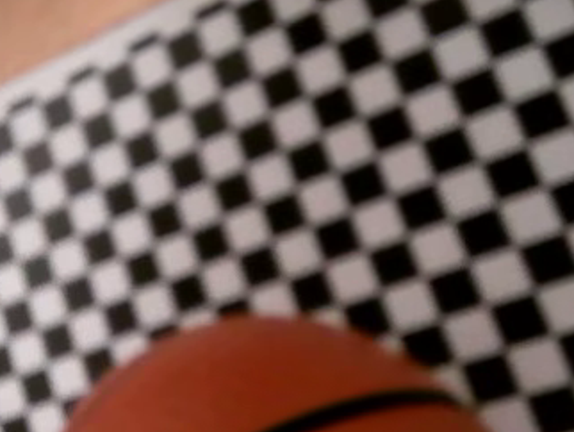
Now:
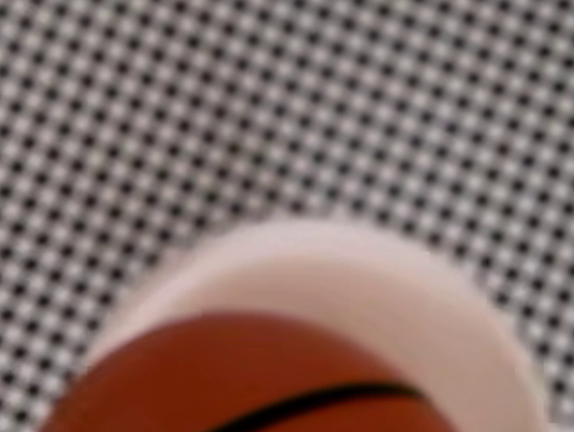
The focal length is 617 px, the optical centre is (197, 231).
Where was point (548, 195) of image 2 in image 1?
out of view
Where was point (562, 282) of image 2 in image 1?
out of view
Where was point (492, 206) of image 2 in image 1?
out of view
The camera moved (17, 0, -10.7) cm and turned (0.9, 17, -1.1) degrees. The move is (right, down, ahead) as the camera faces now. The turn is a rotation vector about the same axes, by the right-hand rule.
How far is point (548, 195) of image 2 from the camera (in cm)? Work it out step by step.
Same point in image 1: out of view, so can't triangulate
Estimated depth: about 21.9 cm
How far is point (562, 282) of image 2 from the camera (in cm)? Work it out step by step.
Same point in image 1: out of view, so can't triangulate
Estimated depth: about 21.8 cm
